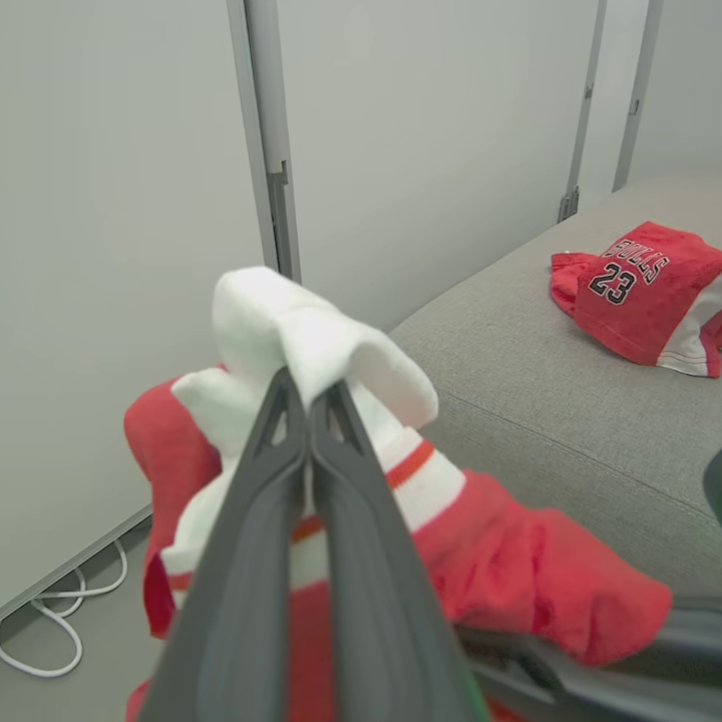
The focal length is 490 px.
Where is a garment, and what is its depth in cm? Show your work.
Position in the image: (674, 299)
Endpoints: (646, 364), (681, 231)
Size in the image = √((681 − 646)² + (364 − 231)²) = 138 px
Real size ≈ 12.4 cm
Distance from the camera = focal length × real size / size in the image = 490 × 12.4 / 138 = 44.0 cm
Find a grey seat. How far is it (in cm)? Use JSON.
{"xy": [594, 429], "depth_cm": 40.8}
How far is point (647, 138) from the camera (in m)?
1.24
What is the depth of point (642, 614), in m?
0.09
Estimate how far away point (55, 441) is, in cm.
60.1
